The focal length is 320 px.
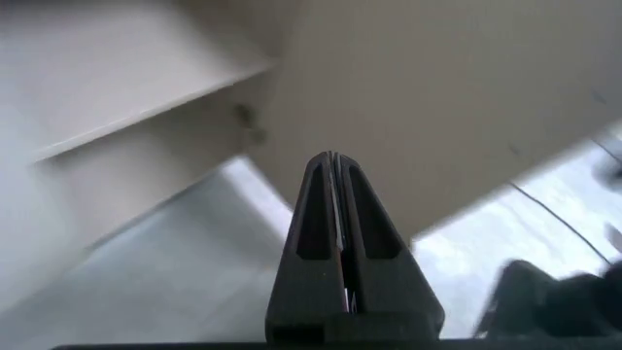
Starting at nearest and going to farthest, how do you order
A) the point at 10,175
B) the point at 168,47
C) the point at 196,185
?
the point at 10,175 → the point at 168,47 → the point at 196,185

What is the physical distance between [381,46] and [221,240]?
579 millimetres

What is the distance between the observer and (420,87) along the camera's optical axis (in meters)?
0.430

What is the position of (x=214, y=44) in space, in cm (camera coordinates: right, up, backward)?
(-16.0, 22.5, -52.6)

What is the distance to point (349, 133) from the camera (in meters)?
0.552

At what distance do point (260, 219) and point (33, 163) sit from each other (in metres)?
0.570

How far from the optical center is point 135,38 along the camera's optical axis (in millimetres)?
470

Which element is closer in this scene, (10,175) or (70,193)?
(10,175)

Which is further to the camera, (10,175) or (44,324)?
(44,324)

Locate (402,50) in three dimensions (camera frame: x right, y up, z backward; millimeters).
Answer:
(123, 171, -419)

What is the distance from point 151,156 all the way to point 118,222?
15.8cm

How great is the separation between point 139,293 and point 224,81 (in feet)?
1.558

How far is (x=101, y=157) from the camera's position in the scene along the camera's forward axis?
0.623m

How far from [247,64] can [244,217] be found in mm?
430

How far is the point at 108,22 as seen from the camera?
1.520 ft

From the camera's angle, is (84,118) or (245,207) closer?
(84,118)

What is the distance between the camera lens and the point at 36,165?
1.094ft

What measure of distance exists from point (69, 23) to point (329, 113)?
1.318 ft

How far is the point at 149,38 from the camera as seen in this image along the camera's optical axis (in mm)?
480

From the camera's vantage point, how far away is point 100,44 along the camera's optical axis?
43.9 centimetres

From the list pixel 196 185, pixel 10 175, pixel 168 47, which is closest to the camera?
pixel 10 175

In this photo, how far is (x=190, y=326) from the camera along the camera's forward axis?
26.15 inches

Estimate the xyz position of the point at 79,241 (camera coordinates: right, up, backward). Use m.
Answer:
(-0.399, -0.109, -0.539)
